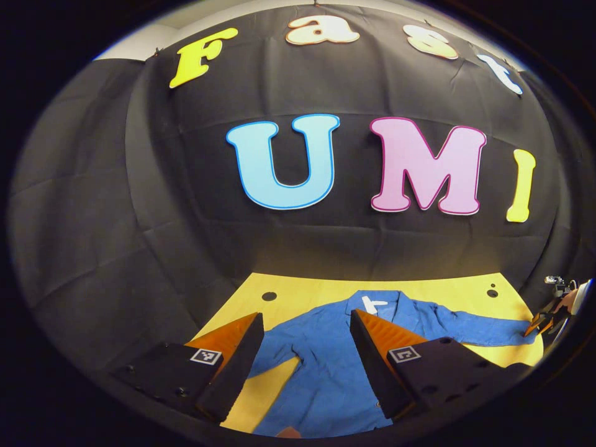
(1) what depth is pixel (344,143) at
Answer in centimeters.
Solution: ~47.2 cm.
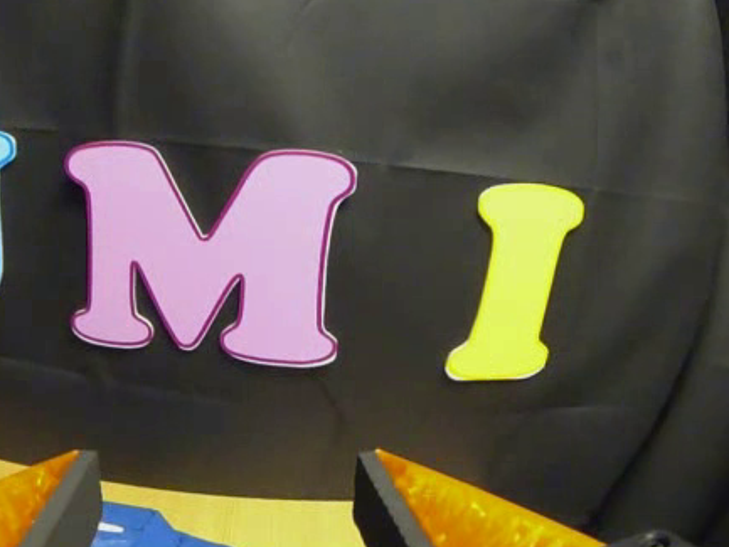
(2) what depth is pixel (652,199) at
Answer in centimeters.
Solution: ~73.8 cm.
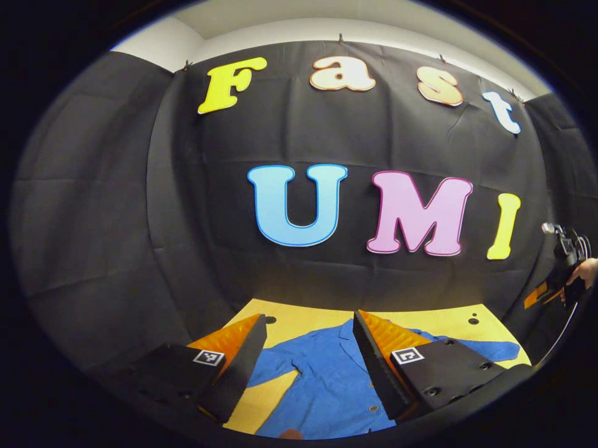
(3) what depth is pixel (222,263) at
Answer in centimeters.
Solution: ~79.3 cm.
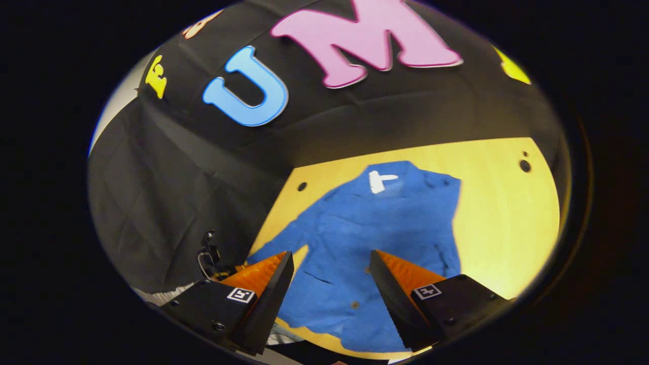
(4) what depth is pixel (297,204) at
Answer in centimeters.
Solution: ~67.4 cm.
